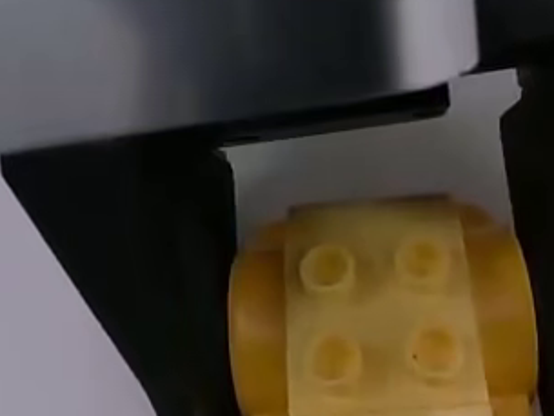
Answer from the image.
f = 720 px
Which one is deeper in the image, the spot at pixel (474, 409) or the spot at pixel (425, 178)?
spot at pixel (425, 178)
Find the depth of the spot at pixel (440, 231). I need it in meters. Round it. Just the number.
0.12
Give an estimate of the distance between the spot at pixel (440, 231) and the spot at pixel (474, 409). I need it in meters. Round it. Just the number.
0.03
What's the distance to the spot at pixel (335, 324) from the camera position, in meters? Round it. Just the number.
0.12
